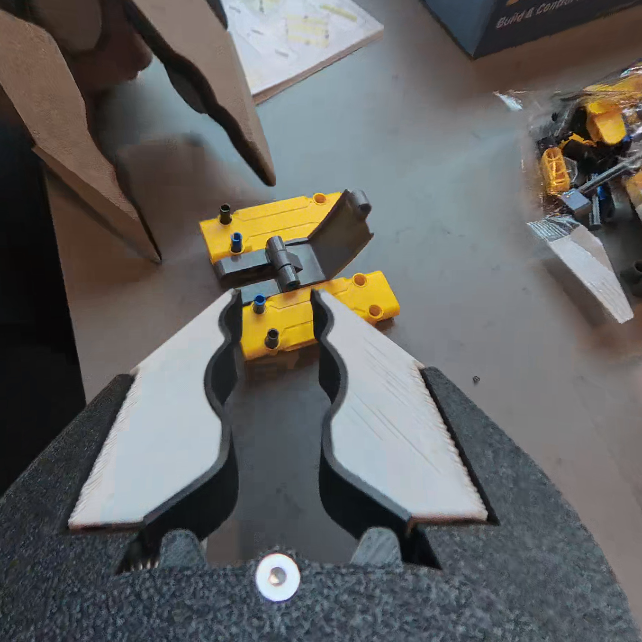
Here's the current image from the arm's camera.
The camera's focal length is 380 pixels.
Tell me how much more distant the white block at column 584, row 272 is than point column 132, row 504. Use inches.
5.0
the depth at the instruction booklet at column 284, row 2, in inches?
10.1
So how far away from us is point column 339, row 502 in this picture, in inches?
2.9
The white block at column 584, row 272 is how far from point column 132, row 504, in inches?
7.9
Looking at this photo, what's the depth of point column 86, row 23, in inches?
6.0
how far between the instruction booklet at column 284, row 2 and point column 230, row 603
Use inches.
12.7
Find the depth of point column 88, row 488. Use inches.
2.4
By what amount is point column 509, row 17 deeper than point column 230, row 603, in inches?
7.4
